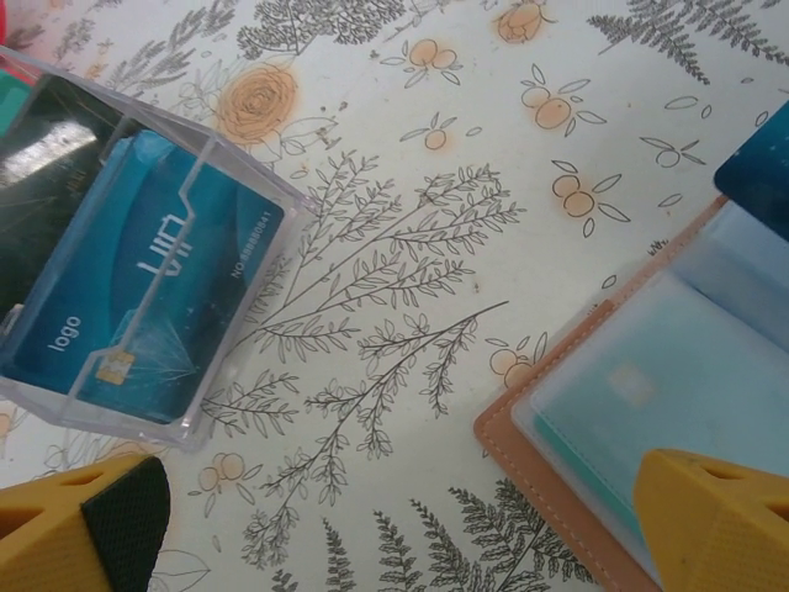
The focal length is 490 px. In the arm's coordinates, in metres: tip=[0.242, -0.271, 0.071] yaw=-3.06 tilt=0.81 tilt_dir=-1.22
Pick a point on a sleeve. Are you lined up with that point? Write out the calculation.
Sleeve: pixel (641, 395)
Going straight down, the gripper lands at: (455, 471)
Gap right in the image ≈ 0.055 m
Gap up in the image ≈ 0.019 m
Image right, in the arm's axes = (cos(yaw), sin(yaw)) = (cos(-3.06), sin(-3.06)) = (-0.997, -0.082)
Image up, in the arm's axes = (-sin(yaw), cos(yaw)) = (0.082, -0.997)
Move = gap right * image right + gap up * image up = 0.055 * (-0.997, -0.082) + 0.019 * (0.082, -0.997) = (-0.053, -0.023) m
Target = tip + move = (0.242, -0.271) + (-0.053, -0.023) = (0.189, -0.294) m
Length of the move = sqrt((-0.053)^2 + (-0.023)^2) = 0.058 m
Lined up (within 0.02 m)? 0.058 >= 0.02, so no
